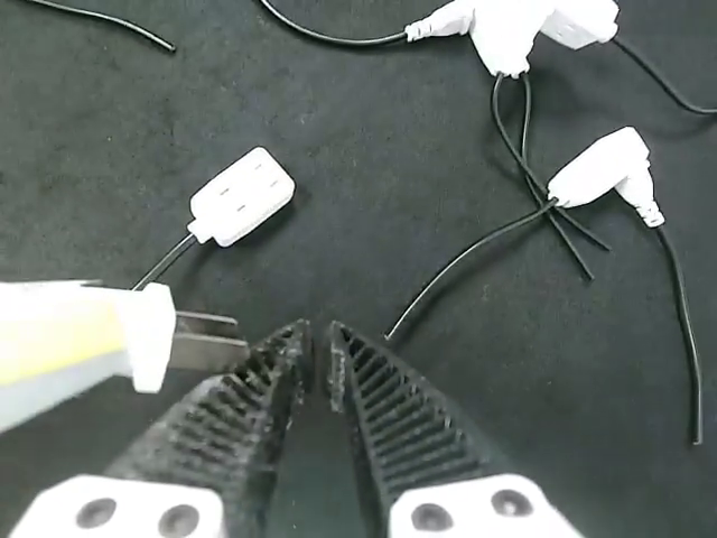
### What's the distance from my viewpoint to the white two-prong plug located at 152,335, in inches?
approximately 4.2in

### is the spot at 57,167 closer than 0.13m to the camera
no

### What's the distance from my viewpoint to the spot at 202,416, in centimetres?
approximately 9.3cm

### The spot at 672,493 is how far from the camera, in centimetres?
approximately 27.7cm

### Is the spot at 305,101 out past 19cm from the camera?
yes

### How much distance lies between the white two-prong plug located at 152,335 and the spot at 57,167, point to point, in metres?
approximately 0.216m

